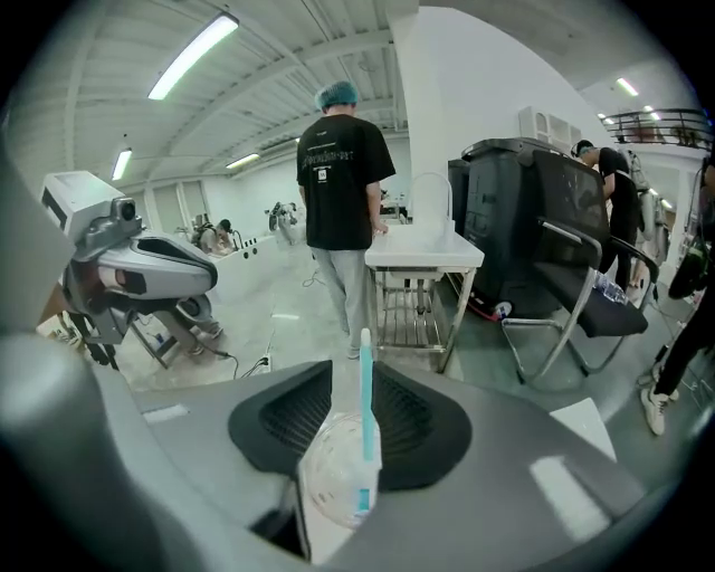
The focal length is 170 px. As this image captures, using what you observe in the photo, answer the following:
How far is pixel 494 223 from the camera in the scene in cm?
75.0

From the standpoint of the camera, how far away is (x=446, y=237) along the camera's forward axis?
78.6 cm

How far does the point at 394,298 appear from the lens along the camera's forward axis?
149.5 cm

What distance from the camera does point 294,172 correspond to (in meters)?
4.369

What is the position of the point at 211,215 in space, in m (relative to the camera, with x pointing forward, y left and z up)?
(4.239, 4.556, 2.110)

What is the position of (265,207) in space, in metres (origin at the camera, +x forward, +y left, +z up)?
(5.092, 3.039, 2.513)

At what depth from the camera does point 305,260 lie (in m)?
3.249

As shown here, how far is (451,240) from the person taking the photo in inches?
30.43

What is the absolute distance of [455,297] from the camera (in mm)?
1131

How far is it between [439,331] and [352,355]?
629mm

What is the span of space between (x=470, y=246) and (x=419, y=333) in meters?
0.654

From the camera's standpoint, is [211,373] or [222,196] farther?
[222,196]

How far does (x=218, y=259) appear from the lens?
1.952m

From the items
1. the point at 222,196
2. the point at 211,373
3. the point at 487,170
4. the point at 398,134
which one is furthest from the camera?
the point at 222,196

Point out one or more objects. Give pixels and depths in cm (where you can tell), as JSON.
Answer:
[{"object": "clear plastic cup", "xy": [326, 483]}, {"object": "black shirt", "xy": [344, 168], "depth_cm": 64.9}, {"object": "teal toothbrush", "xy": [365, 406]}, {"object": "black chair", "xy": [580, 278]}]

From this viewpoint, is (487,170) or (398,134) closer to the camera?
(487,170)

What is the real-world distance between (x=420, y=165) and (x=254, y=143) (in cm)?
425.4

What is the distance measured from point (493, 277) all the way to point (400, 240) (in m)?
0.591
